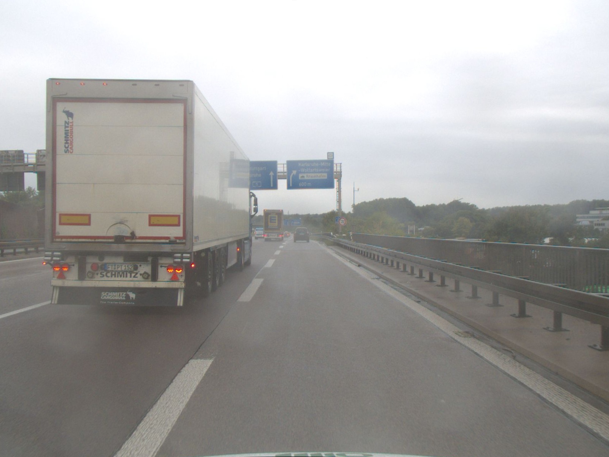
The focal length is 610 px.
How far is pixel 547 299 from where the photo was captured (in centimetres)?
822

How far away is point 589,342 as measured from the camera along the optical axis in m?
7.67

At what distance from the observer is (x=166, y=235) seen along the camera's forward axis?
31.9 feet

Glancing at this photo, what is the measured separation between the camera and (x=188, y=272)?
972cm

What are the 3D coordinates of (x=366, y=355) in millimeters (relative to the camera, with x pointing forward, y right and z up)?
(7593, 765, -1493)

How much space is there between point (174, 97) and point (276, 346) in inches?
163

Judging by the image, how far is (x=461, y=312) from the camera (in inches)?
422

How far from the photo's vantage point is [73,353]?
7604 millimetres

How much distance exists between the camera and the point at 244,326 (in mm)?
9732

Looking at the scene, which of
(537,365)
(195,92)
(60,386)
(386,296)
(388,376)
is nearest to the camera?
(60,386)

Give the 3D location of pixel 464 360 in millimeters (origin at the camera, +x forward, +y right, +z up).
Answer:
(7344, 1892, -1493)

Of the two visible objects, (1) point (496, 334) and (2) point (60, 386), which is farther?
(1) point (496, 334)

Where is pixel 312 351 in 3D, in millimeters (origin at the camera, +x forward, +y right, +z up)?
(7786, 95, -1480)

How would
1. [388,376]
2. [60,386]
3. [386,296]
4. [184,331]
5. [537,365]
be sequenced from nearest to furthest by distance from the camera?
[60,386]
[388,376]
[537,365]
[184,331]
[386,296]

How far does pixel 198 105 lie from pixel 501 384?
7.48m

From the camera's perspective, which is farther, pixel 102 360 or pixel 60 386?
pixel 102 360

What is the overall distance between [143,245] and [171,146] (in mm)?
2935

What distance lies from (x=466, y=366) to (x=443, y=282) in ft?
27.3

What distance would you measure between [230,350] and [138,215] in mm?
2967

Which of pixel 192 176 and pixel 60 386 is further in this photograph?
pixel 192 176

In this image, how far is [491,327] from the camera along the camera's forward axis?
909 centimetres

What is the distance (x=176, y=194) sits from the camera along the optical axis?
9.68 metres

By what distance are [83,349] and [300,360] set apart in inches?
111
